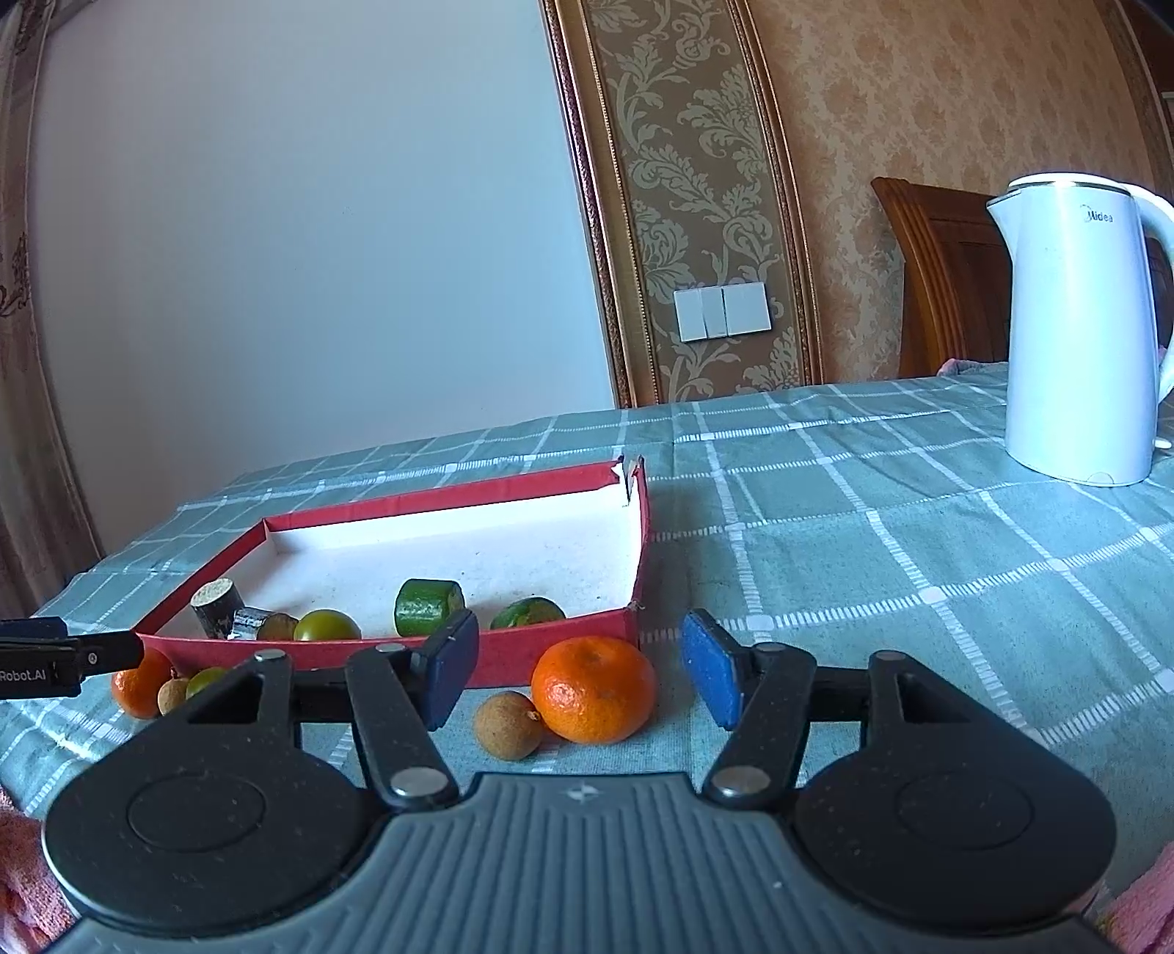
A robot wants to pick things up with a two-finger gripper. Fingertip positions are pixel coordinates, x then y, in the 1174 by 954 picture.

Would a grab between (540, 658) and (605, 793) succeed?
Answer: No

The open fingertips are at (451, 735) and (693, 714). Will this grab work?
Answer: Yes

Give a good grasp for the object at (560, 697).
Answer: [[460, 738], [674, 689]]

